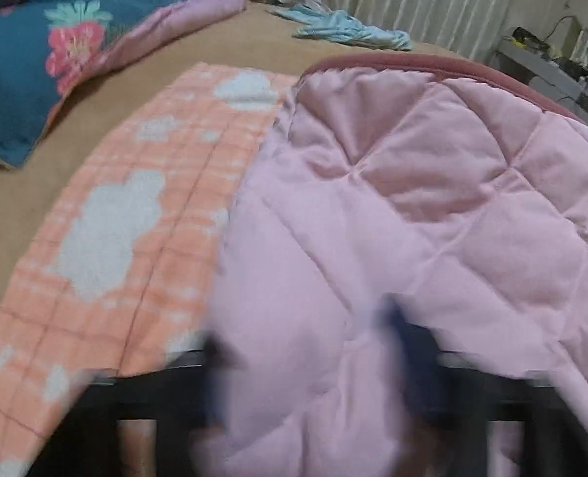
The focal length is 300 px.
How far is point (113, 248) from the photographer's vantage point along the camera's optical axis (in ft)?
0.686

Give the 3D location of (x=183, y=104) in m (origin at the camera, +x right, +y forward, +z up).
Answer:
(-0.154, 0.364, 0.180)

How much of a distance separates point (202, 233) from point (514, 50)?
2816 millimetres

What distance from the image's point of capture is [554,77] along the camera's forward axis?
1259 millimetres

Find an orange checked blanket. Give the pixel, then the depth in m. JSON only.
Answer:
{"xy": [123, 222], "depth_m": 0.228}

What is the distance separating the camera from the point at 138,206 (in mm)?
242

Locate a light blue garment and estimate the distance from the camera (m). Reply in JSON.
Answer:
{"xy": [349, 28], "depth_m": 0.793}

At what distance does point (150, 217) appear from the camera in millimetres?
235

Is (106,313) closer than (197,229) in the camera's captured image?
Yes

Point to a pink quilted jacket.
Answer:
[443, 191]

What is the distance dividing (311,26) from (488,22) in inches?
87.06

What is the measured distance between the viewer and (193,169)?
0.282 meters

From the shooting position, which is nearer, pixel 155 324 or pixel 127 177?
pixel 155 324

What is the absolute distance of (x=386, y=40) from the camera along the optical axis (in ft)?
2.623

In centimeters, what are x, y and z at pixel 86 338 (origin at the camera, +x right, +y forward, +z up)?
(-13.7, 15.5, -6.5)

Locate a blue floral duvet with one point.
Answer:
(16, 55)

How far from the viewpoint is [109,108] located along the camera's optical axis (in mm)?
356

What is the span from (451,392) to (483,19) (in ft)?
9.570

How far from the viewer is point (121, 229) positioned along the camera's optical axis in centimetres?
22.3

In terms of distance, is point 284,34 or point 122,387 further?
point 284,34

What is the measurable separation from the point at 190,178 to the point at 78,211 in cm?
11.7
